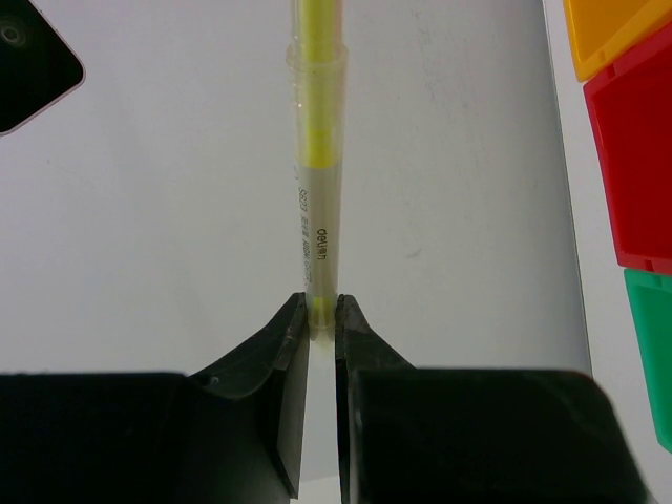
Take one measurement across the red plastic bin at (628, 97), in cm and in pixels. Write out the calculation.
Actual size: about 12.1 cm
Opposite edges: (627, 51), (627, 266)
Apparent size = 266 - 51 = 215 px
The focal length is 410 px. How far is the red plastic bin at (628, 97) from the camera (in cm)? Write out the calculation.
Depth = focal length * actual size / apparent size = 410 * 12.1 / 215 = 23.1 cm
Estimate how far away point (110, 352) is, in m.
0.655
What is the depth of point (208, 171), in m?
0.567
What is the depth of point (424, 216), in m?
0.595
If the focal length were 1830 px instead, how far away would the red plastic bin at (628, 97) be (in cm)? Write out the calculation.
Depth = focal length * actual size / apparent size = 1830 * 12.1 / 215 = 103.0 cm
